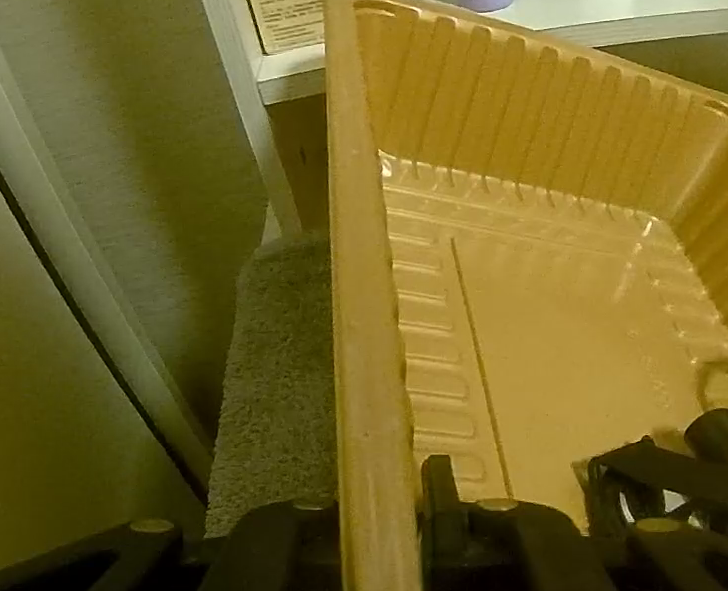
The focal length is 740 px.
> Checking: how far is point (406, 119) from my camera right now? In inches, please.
11.2
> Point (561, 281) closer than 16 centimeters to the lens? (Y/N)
N
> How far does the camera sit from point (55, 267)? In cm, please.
43.1
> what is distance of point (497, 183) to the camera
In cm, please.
30.2
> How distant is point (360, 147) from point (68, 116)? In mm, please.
305
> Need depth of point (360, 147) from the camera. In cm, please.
18.4
